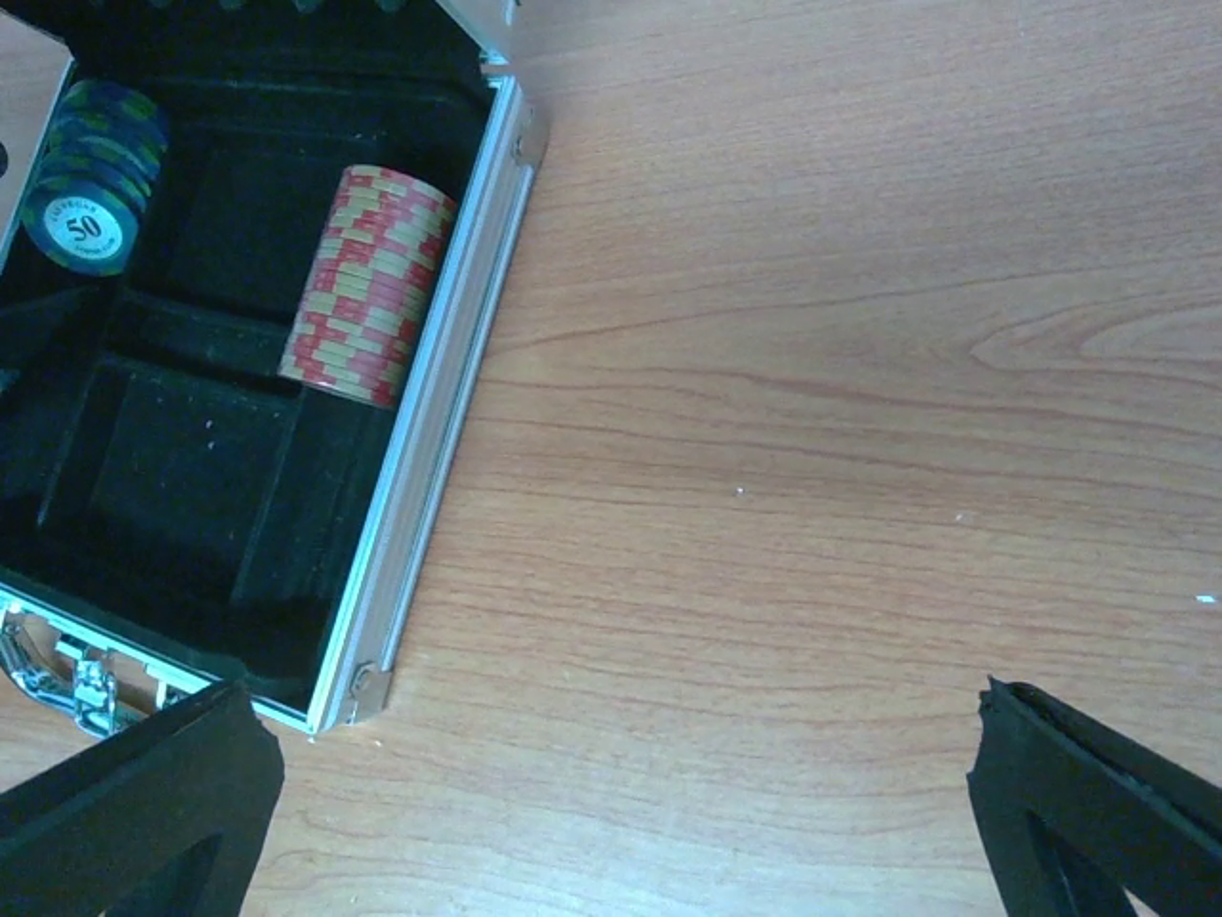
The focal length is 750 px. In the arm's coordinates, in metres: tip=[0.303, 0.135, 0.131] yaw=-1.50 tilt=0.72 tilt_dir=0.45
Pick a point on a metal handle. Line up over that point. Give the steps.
Metal handle: pixel (86, 698)
Where the gripper would land: (754, 665)
Error right in the picture ≈ -0.234 m
Error up in the picture ≈ -0.019 m
Picture right, in the arm's axes = (cos(yaw), sin(yaw)) = (cos(-1.50), sin(-1.50)) = (0.071, -0.997)
Picture up, in the arm's axes = (-sin(yaw), cos(yaw)) = (0.997, 0.071)
Move = error right * picture right + error up * picture up = -0.234 * (0.071, -0.997) + (-0.019) * (0.997, 0.071) = (-0.036, 0.232) m
Target = tip + move = (0.303, 0.135) + (-0.036, 0.232) = (0.267, 0.367) m
Length of the move = sqrt((-0.036)^2 + 0.232^2) = 0.235 m
Lined up before the move (within 0.02 m)? 0.235 >= 0.02, so no
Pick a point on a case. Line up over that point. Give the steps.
Case: pixel (218, 520)
Where the gripper would land: (754, 665)
Error right in the picture ≈ -0.188 m
Error up in the picture ≈ 0.045 m
Picture right, in the arm's axes = (cos(yaw), sin(yaw)) = (cos(-1.50), sin(-1.50)) = (0.071, -0.997)
Picture up, in the arm's axes = (-sin(yaw), cos(yaw)) = (0.997, 0.071)
Move = error right * picture right + error up * picture up = -0.188 * (0.071, -0.997) + 0.045 * (0.997, 0.071) = (0.032, 0.191) m
Target = tip + move = (0.303, 0.135) + (0.032, 0.191) = (0.335, 0.326) m
Length of the move = sqrt(0.032^2 + 0.191^2) = 0.194 m
Lined up before the move (within 0.02 m)? 0.194 >= 0.02, so no
